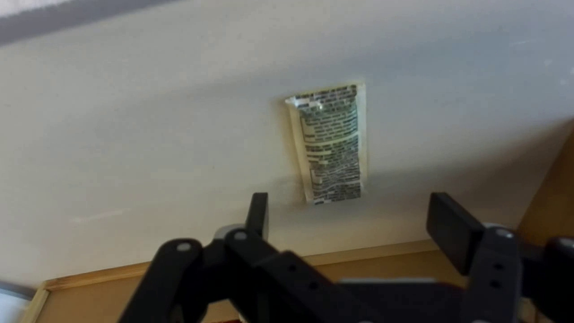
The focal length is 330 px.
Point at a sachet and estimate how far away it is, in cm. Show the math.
Position in the image: (334, 144)
Opposite edges: (297, 152), (365, 138)
Size in the image = sqrt((365 - 297)^2 + (152 - 138)^2) = 69 px
Real size ≈ 3.6 cm
Distance = focal length * real size / size in the image = 330 * 3.6 / 69 = 17.2 cm
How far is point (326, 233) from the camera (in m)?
0.23
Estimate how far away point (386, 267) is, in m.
0.24
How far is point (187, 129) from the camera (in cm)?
15.8
